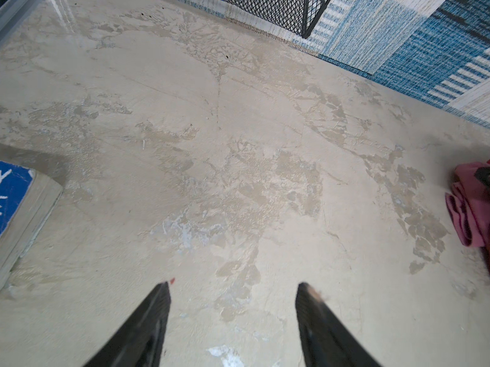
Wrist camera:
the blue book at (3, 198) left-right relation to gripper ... left
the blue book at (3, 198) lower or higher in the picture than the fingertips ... higher
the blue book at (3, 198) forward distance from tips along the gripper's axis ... 7.8 cm
